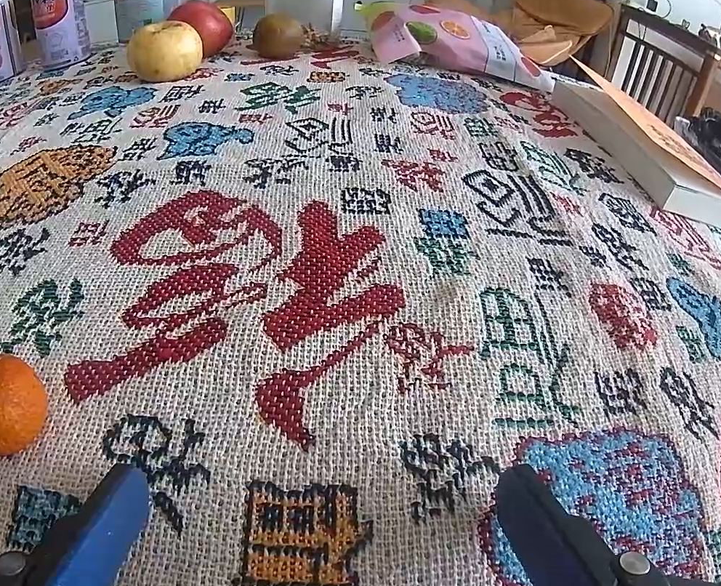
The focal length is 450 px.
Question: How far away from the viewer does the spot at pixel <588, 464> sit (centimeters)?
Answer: 12.4 centimetres

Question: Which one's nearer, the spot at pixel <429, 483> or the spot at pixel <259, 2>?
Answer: the spot at pixel <429, 483>

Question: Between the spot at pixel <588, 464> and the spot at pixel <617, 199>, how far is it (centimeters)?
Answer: 21.0 centimetres

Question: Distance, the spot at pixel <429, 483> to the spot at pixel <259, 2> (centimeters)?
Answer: 268.5 centimetres

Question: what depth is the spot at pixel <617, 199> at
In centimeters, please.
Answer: 26.4 centimetres

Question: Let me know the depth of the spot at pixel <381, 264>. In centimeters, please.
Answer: 18.0 centimetres

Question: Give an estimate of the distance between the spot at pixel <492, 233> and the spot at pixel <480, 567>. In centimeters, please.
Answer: 15.1 centimetres

